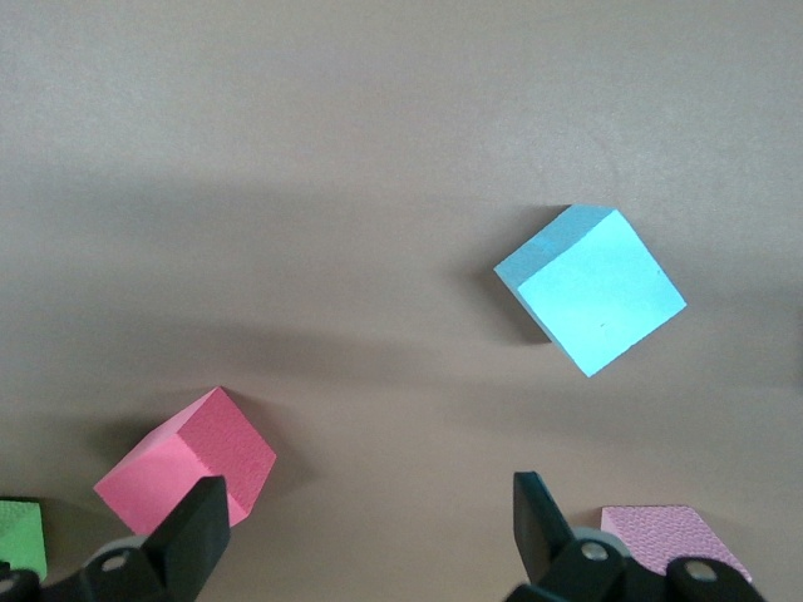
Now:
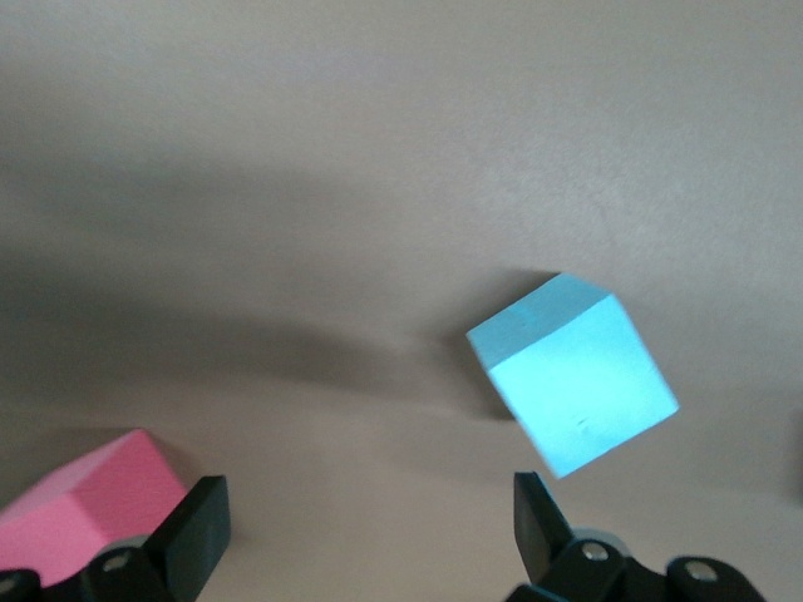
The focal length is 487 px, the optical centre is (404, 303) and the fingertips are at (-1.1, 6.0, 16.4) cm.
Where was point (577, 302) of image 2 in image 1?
[588, 223]
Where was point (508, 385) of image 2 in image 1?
[533, 299]
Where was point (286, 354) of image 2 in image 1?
[335, 307]
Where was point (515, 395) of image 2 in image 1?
[539, 307]
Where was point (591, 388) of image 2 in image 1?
[607, 294]
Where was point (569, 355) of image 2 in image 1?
[585, 267]
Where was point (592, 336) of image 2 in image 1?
[604, 249]
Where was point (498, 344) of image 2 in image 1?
[522, 269]
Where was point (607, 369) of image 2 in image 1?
[620, 276]
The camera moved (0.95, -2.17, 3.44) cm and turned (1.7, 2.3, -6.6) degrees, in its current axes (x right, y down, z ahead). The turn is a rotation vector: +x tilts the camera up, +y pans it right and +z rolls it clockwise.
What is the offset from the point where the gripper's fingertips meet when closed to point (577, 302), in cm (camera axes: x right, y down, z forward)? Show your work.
Same point in image 1: (588, 223)
Lens distortion: small
Without the rotation = (588, 223) rotated by (-1.7, -2.3, 6.6) degrees = (572, 259)
Disparity in y = 259 - 302 = -43 px
Pixels from centre = 259 - 303 = -44 px
Depth = (focal length · move down - pixels from centre · move ahead) / disparity = (487 · (-2.17) - (-44) · 3.44) / (-43) = (-1056.79 - (-151.36)) / (-43) = -905.43 / (-43) = 21.1 cm
Right of the camera = (x - centre x) · depth / focal length = (577 - 404) · 21.1 / 487 = 7.5 cm
Down from the camera = (y - centre y) · depth / focal length = (302 - 303) · 21.1 / 487 = 0.0 cm
Offset = (right, down, depth) - fingertips = (7.5, 0.0, 21.1) - (-1.1, 6.0, 16.4) = (8.6, -6.0, 4.7) cm
Would closing now pinch that exact spot? no
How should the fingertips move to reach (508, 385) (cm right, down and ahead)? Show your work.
Same point in image 1: (533, 299)
Lens distortion: small
Without the rotation = (533, 299) rotated by (-1.7, -2.3, 6.6) degrees = (511, 327)
Disparity in y = 327 - 385 = -58 px
Pixels from centre = 327 - 303 = 24 px
Depth = (focal length · move down - pixels from centre · move ahead) / disparity = (487 · (-2.17) - 24 · 3.44) / (-58) = (-1056.79 - 82.56) / (-58) = -1139.35 / (-58) = 19.6 cm
Right of the camera = (x - centre x) · depth / focal length = (508 - 404) · 19.6 / 487 = 4.2 cm
Down from the camera = (y - centre y) · depth / focal length = (385 - 303) · 19.6 / 487 = 3.3 cm
Offset = (right, down, depth) - fingertips = (4.2, 3.3, 19.6) - (-1.1, 6.0, 16.4) = (5.3, -2.7, 3.2) cm
Would closing now pinch that exact spot? no
